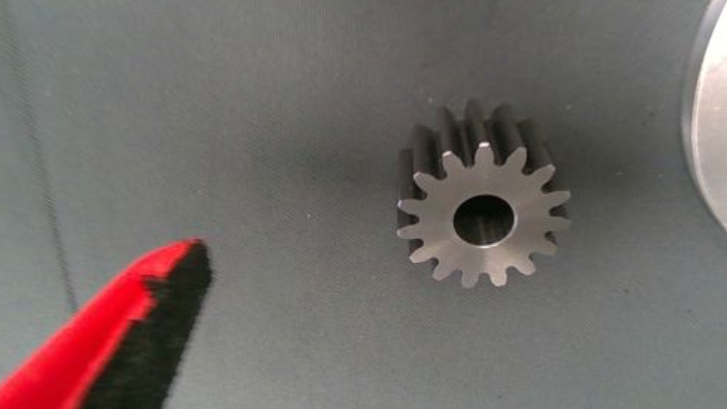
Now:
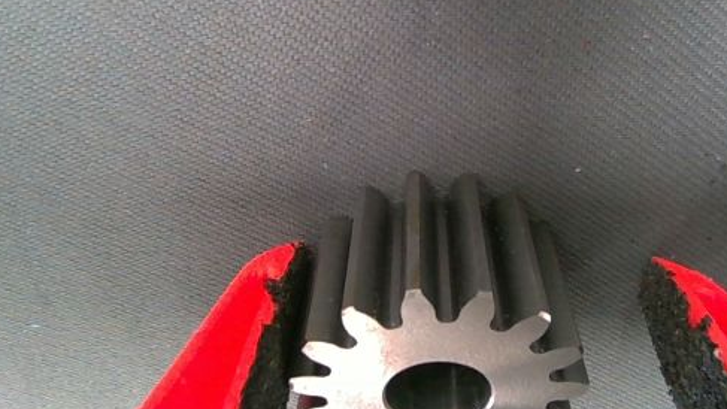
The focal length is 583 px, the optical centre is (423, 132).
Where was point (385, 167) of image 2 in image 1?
[461, 100]
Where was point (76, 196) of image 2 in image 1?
[266, 100]
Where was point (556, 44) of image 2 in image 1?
[569, 33]
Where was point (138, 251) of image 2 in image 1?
[292, 144]
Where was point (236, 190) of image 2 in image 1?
[368, 106]
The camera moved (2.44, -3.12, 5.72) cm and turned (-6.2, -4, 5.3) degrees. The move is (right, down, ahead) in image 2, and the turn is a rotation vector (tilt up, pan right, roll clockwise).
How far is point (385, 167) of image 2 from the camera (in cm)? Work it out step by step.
Same point in image 1: (461, 100)
Lens distortion: small
With the camera's turn undone = (461, 100) rotated by (6.2, 4, -5.3) degrees = (497, 30)
Parallax in y = 30 - 167 = -137 px
Pixels from centre = 30 - 132 = -102 px
Depth = (focal length * move down - pixels from centre * move ahead) / parallax = (583 * (-3.12) - (-102) * 5.72) / (-137) = (-1818.96 - (-583.44)) / (-137) = -1235.52 / (-137) = 9.0 cm
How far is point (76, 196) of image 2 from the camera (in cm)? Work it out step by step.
Same point in image 1: (266, 100)
Lens distortion: small
With the camera's turn undone = (266, 100) rotated by (6.2, 4, -5.3) degrees = (302, 50)
Parallax in x = 302 - 76 = 226 px
Pixels from centre = 302 - 423 = -121 px
Depth = (focal length * move right - pixels from centre * move ahead) / parallax = (583 * 2.44 - (-121) * 5.72) / 226 = (1422.52 - (-692.12)) / 226 = 2114.64 / 226 = 9.4 cm
